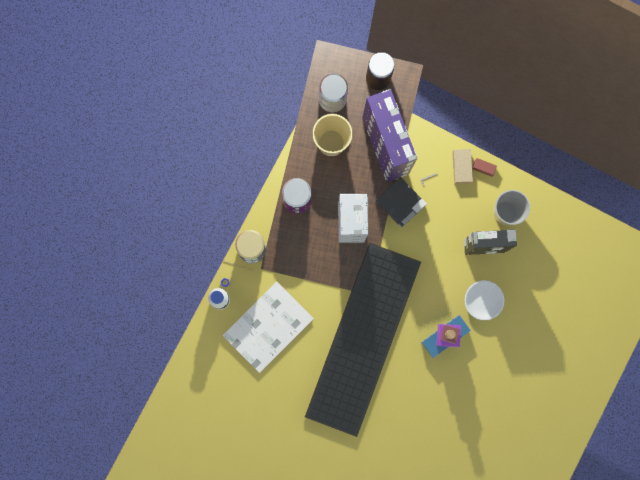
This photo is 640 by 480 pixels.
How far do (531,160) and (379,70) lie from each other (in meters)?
1.164

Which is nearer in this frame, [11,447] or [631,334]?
[631,334]

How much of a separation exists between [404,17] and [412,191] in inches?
27.76

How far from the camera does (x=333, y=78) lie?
2.735 metres

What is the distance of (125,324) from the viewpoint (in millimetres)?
3685

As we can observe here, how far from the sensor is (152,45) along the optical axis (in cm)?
378.0

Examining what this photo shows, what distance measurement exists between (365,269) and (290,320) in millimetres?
212

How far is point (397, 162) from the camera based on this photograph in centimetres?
262.1

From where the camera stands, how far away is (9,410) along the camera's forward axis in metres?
3.652

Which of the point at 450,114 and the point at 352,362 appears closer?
the point at 352,362

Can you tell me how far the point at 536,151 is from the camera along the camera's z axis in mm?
3759

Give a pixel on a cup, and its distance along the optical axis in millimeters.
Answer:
[332, 134], 2840 millimeters

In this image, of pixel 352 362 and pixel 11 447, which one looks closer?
pixel 352 362

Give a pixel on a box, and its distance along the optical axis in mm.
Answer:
(401,202), 2801 mm

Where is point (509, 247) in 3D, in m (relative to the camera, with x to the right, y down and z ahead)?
(0.427, 0.017, 2.693)

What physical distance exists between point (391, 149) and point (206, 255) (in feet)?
4.020

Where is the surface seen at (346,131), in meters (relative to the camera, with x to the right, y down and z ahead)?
(0.062, -0.252, 2.776)

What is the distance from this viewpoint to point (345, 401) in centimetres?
276.0

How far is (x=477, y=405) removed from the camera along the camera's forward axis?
2783mm
